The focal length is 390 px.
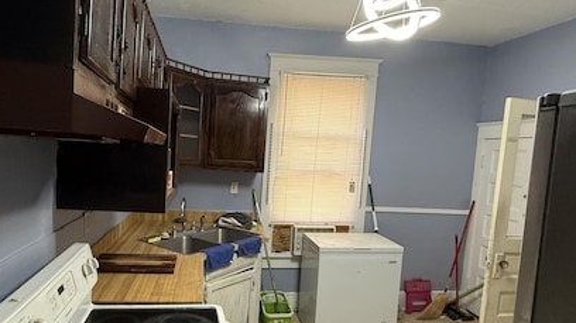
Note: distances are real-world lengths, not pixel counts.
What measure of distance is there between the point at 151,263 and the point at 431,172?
288 cm

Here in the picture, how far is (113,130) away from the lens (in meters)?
0.76

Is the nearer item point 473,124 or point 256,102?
point 256,102

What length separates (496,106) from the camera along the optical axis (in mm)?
3779

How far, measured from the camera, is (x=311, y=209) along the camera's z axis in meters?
3.66

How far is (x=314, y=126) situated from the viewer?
3.64 meters

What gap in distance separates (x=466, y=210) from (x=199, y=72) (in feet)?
9.34

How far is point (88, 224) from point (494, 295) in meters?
2.59

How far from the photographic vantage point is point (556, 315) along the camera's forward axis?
84cm

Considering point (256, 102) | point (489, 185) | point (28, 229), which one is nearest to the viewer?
point (28, 229)

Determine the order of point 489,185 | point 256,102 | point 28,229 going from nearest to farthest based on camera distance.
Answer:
point 28,229 < point 256,102 < point 489,185

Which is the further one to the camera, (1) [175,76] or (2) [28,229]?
(1) [175,76]

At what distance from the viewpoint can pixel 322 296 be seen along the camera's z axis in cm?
302

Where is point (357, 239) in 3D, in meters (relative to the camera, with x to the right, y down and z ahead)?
(0.59, 0.67, 3.39)

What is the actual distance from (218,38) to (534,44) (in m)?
2.60

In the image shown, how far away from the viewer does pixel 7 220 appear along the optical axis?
1.02 m

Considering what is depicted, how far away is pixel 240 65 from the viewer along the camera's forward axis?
3431 mm

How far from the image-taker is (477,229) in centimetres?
388

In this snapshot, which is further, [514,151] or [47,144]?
[514,151]

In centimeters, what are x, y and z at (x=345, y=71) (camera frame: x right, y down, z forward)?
(50, -80, 362)

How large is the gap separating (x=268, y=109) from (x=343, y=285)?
1612mm

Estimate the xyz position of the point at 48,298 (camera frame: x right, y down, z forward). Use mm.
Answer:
(-636, 363, 966)

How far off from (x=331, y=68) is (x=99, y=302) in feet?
9.16
